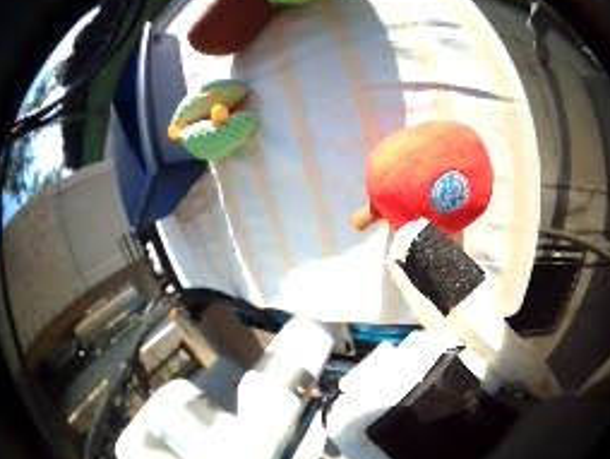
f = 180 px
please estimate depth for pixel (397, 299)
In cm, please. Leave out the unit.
17.5

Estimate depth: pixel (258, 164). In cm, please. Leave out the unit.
20.5

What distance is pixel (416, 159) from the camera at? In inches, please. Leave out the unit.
3.1

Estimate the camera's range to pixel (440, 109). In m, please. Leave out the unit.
0.105

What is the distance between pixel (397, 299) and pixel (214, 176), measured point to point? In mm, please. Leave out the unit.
288

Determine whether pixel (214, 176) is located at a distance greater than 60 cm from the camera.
no

